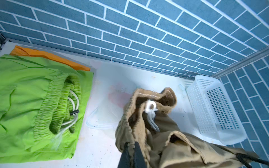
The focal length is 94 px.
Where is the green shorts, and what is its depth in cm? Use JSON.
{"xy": [29, 90], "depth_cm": 25.4}
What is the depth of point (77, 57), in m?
0.434
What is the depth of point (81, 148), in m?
0.319
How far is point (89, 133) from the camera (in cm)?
34.4
